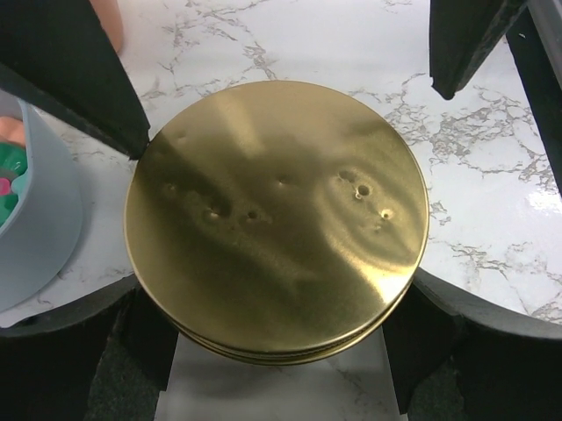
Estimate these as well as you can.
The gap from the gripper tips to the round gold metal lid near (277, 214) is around 63mm.
